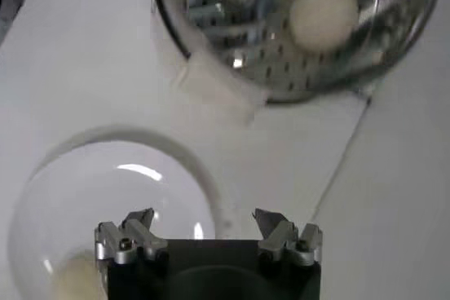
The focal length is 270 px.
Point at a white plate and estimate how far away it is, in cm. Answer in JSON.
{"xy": [112, 178], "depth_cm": 43.6}
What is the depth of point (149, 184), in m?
0.447
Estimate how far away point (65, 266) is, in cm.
43.1
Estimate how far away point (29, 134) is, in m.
0.417
